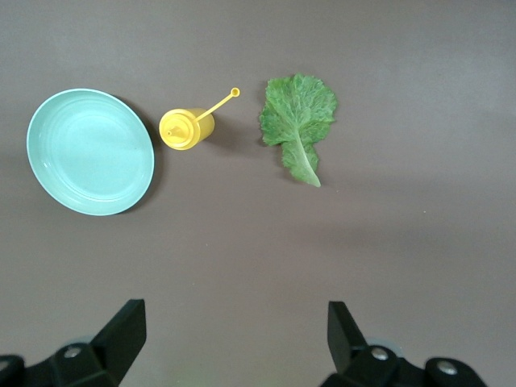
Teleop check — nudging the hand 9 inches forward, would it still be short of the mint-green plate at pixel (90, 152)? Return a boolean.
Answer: true
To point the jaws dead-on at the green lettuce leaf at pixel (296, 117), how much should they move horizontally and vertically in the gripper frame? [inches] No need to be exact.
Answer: right by 3 inches, up by 6 inches
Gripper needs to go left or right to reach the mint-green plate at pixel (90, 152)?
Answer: left
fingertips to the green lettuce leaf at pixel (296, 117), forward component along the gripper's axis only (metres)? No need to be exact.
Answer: roughly 0.32 metres
